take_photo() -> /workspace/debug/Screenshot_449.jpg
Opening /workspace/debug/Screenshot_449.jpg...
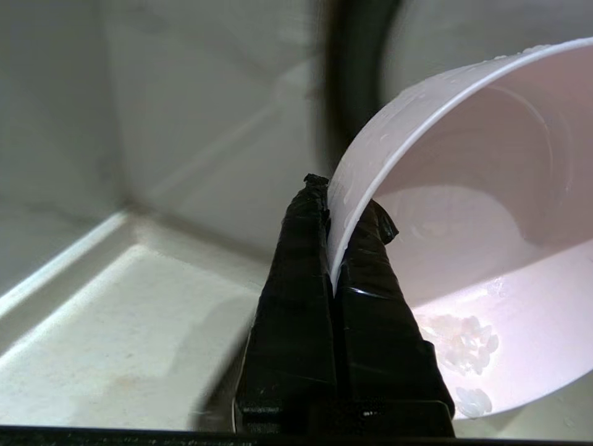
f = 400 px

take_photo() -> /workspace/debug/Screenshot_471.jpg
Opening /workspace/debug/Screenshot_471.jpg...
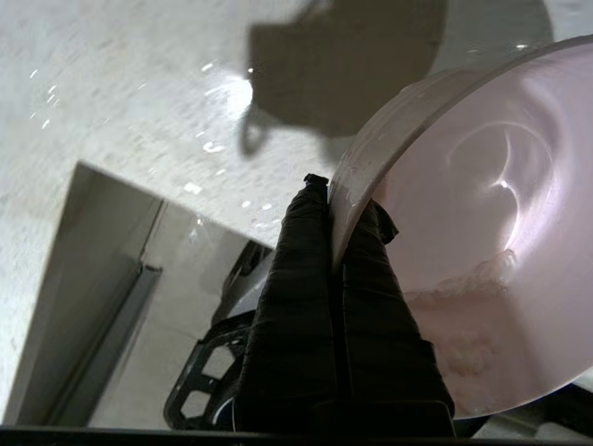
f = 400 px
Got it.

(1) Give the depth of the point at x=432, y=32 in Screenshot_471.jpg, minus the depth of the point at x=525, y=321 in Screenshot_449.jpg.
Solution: 0.065 m
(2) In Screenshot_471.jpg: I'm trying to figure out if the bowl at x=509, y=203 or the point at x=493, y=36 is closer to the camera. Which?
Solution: the bowl at x=509, y=203
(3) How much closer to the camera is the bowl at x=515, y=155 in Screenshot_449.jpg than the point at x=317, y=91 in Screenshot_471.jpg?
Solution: 0.088 m
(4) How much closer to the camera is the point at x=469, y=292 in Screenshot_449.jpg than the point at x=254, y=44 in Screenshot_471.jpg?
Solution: 0.055 m
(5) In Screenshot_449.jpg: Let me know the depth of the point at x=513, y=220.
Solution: 0.168 m
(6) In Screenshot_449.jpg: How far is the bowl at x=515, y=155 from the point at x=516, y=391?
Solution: 0.088 m
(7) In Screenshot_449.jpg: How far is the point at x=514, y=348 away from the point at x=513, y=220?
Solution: 0.051 m
